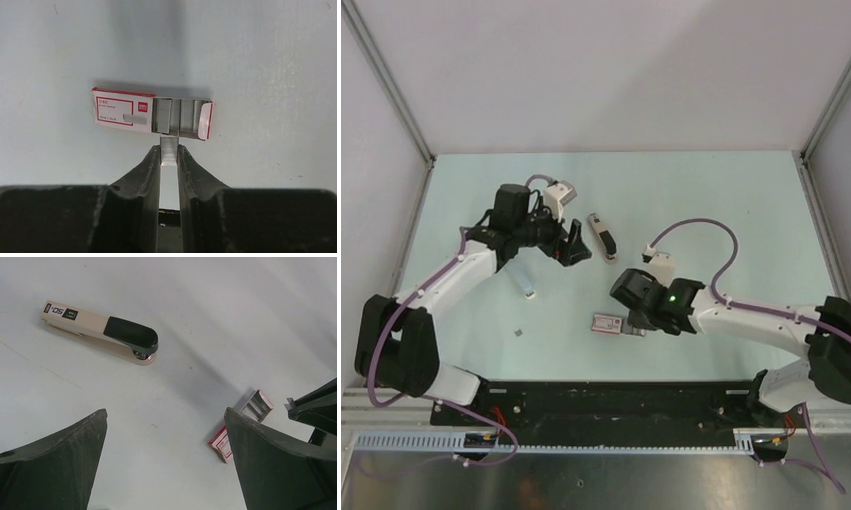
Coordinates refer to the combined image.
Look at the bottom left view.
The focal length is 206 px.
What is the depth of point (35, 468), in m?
0.066
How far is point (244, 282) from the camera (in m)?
0.377
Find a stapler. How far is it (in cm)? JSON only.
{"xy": [100, 332], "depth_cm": 24.0}
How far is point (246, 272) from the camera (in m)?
0.382
